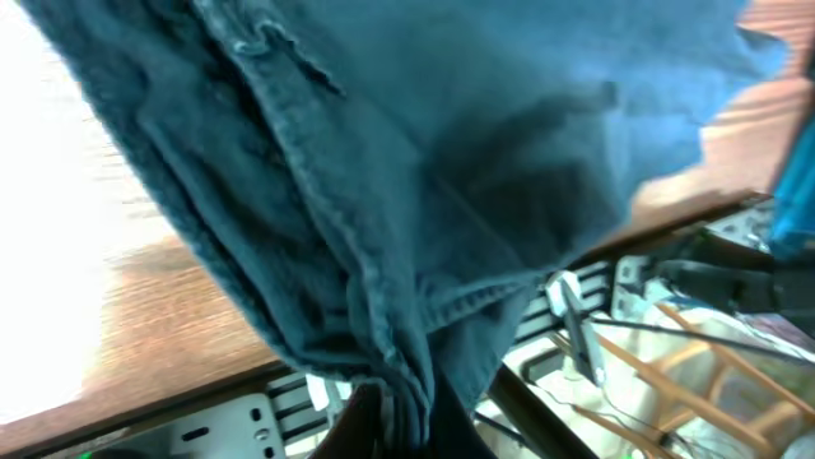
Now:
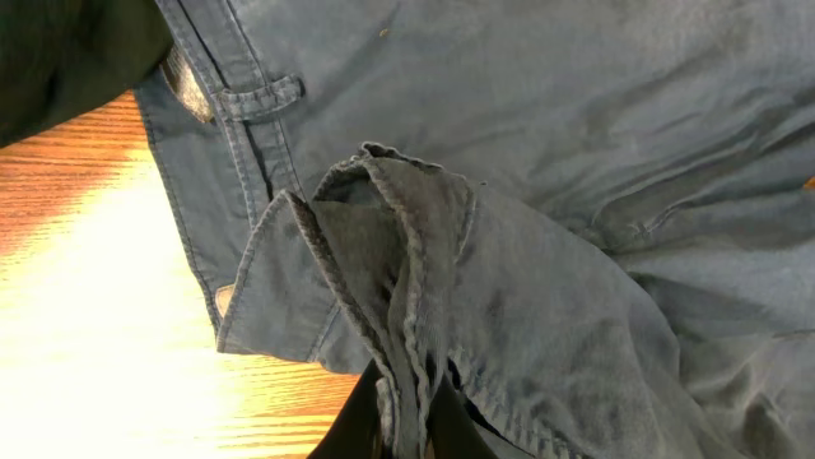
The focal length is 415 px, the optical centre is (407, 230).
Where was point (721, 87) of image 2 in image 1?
out of view
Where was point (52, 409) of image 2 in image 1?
out of view
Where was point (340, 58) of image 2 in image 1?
out of view
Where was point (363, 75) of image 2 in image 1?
out of view
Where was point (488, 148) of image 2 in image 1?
out of view
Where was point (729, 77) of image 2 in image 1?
out of view
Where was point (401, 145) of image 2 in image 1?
out of view
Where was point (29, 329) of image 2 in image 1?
out of view
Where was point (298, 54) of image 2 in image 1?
out of view
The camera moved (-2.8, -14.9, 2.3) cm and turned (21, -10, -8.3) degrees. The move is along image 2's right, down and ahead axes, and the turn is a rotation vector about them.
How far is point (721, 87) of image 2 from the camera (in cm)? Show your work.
Same point in image 1: out of view, so can't triangulate
Depth by eye ≈ 23.8 cm
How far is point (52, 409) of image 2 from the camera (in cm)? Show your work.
Same point in image 1: out of view, so can't triangulate
Depth by eye ≈ 18.3 cm
